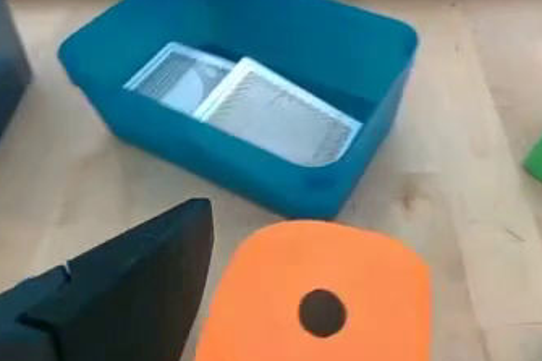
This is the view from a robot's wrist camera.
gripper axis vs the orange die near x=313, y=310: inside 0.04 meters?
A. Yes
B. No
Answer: B. No
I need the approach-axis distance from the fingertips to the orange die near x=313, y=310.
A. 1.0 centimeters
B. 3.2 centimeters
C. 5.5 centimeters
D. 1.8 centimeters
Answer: C. 5.5 centimeters
